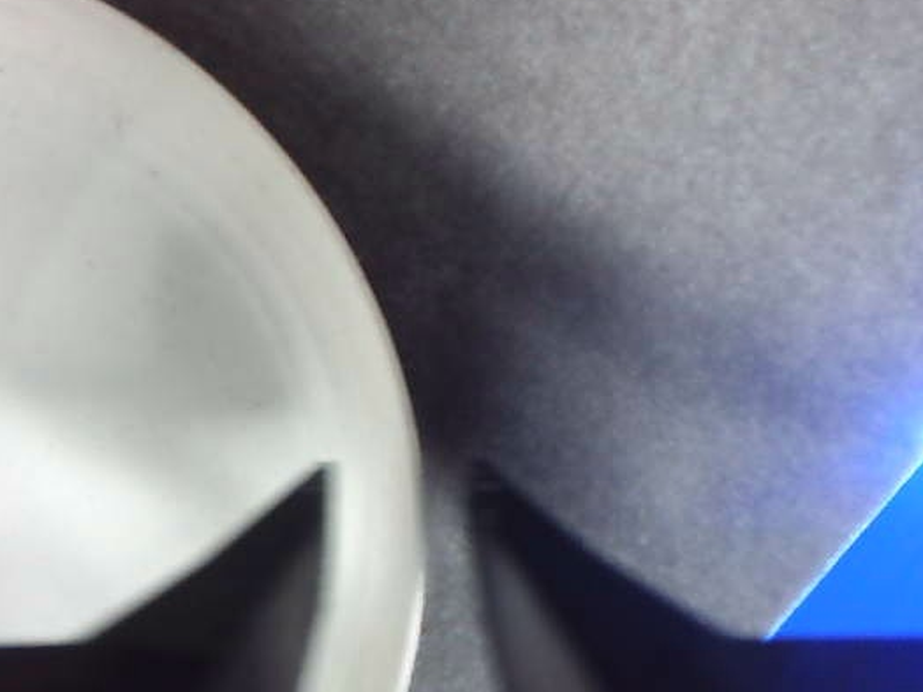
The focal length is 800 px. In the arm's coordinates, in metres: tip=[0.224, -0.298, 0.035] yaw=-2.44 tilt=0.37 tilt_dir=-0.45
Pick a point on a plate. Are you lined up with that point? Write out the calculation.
Plate: pixel (55, 293)
Spot straight below the gripper: (409, 475)
Gap right in the image ≈ -0.069 m
Gap up in the image ≈ 0.033 m
Image right, in the arm's axes = (cos(yaw), sin(yaw)) = (cos(-2.44), sin(-2.44)) = (-0.764, -0.645)
Image up, in the arm's axes = (-sin(yaw), cos(yaw)) = (0.645, -0.764)
Move = gap right · image right + gap up · image up = -0.069 · (-0.764, -0.645) + 0.033 · (0.645, -0.764) = (0.074, 0.019) m
New position = tip + move = (0.224, -0.298) + (0.074, 0.019) = (0.298, -0.279) m
Length of the move = √(0.074² + 0.019²) = 0.076 m
Lined up (within 0.02 m)? 0.076 ≥ 0.02, so no
